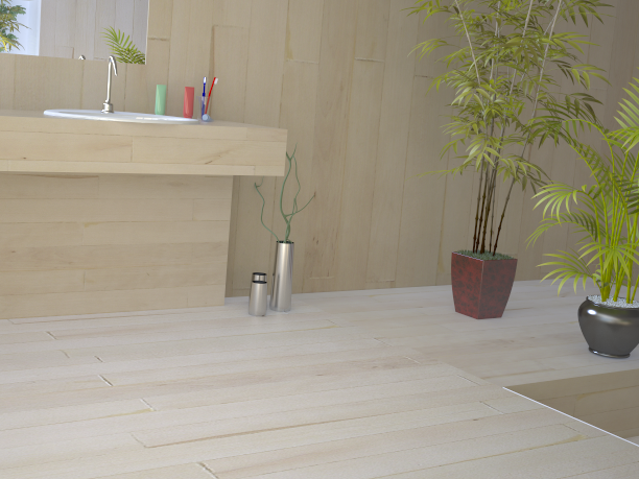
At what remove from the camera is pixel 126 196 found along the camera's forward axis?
3564mm

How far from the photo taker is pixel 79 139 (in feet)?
9.88

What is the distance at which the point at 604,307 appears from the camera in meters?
3.57

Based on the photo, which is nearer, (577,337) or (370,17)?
(577,337)

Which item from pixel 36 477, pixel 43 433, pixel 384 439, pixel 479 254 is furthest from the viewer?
pixel 479 254

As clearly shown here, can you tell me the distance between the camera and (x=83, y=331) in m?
3.32

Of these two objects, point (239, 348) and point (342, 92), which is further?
point (342, 92)

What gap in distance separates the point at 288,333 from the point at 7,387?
1.19 metres

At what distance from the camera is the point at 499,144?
4.05 m

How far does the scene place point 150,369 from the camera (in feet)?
9.68

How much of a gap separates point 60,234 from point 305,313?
1.08m

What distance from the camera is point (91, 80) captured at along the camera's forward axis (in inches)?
139

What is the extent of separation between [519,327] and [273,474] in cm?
200

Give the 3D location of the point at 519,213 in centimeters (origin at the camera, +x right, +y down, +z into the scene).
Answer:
(105, -14, 497)

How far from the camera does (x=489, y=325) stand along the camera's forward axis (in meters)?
3.98

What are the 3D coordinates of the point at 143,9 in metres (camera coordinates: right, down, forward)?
(-0.70, -0.91, 3.61)

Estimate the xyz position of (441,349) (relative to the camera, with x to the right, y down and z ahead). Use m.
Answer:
(0.45, 0.41, 3.53)

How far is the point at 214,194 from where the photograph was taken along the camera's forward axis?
149 inches

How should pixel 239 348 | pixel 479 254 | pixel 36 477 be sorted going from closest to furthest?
pixel 36 477 < pixel 239 348 < pixel 479 254

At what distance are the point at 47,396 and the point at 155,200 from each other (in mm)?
1183

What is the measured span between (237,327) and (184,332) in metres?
0.24

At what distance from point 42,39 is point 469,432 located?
2.09 meters
